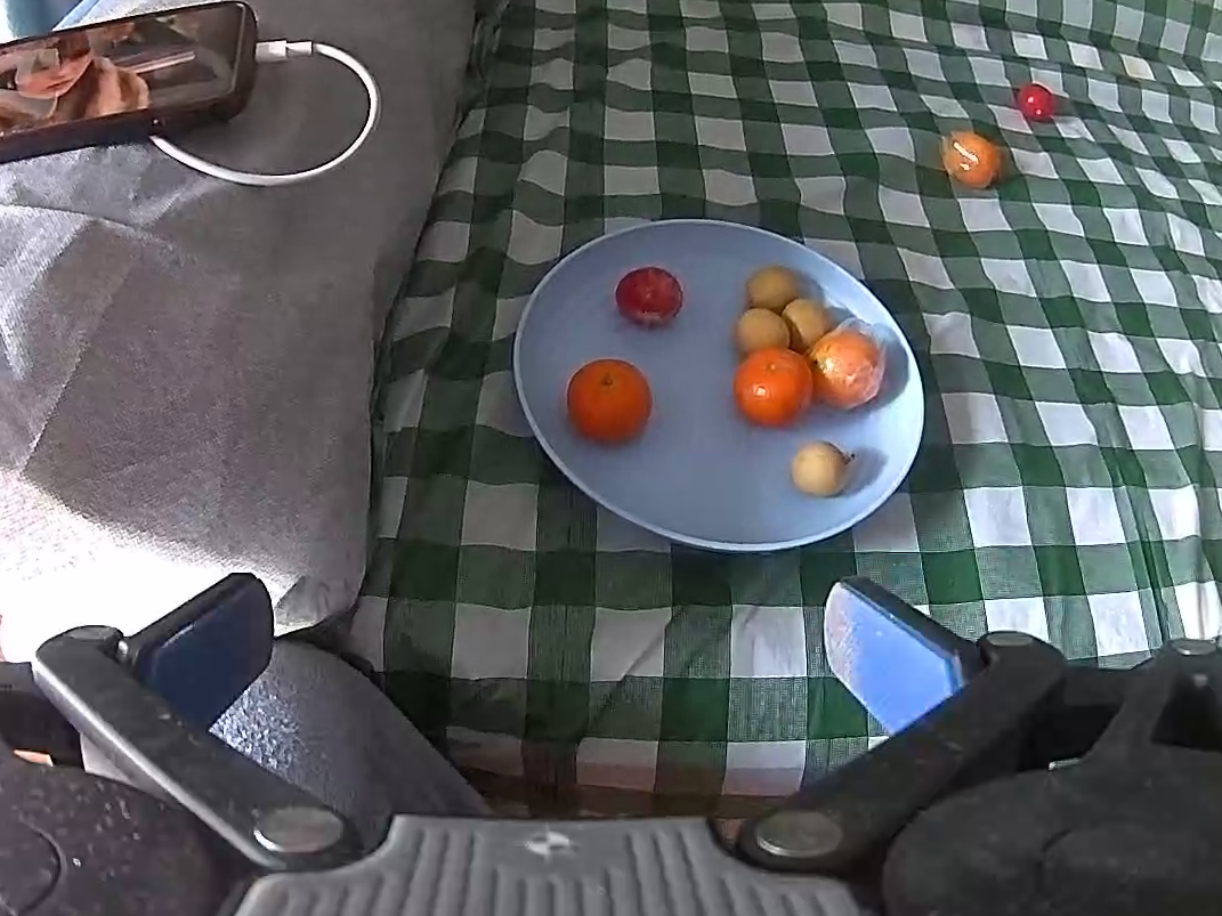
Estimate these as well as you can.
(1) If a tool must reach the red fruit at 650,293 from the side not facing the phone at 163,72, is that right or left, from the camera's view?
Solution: right
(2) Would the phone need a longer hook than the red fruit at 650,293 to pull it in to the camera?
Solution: no
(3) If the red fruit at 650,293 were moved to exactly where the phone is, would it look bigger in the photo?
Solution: yes
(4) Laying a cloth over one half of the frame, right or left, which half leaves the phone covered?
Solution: left
